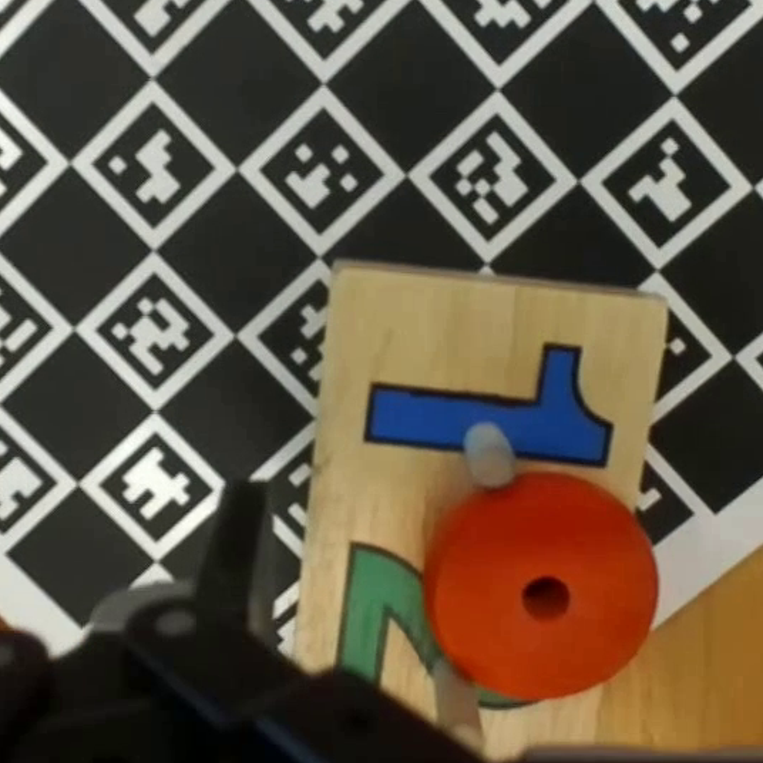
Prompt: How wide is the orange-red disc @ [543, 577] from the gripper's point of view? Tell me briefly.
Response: To fit around the orange-red disc @ [543, 577], the fingers should spread 3.6 cm.

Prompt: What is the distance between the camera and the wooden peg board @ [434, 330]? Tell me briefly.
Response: The wooden peg board @ [434, 330] sits 16.3 cm from the camera.

